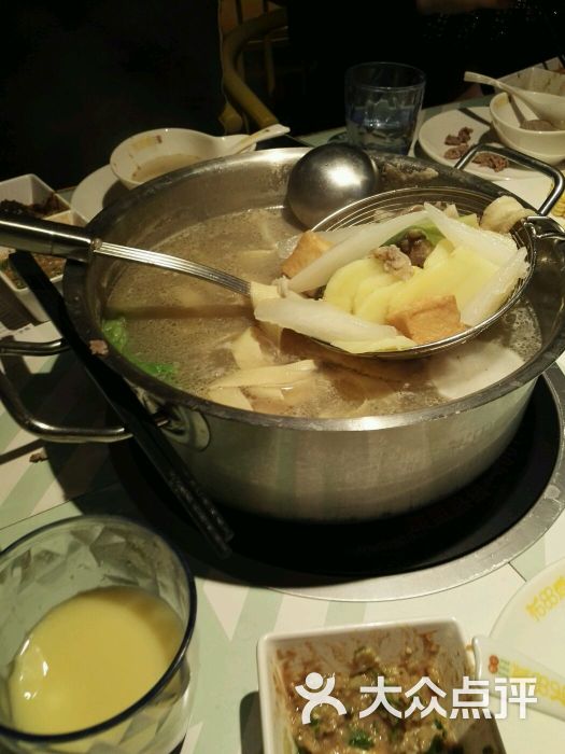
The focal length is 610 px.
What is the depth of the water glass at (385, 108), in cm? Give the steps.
Opposite edges: (384, 62), (385, 153)
Actual span ~ 9.9 cm
Span in pixels = sqrt((385 - 384)**2 + (153 - 62)**2) = 91 px
Distance from the camera = focal length * actual span / span in pixels = 610 * 9.9 / 91 = 66.4 cm
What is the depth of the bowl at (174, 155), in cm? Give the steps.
Opposite edges: (116, 178), (244, 134)
Actual span ~ 13.6 cm
Span in pixels = sqrt((244 - 116)**2 + (178 - 134)**2) = 135 px
Distance from the camera = focal length * actual span / span in pixels = 610 * 13.6 / 135 = 61.5 cm
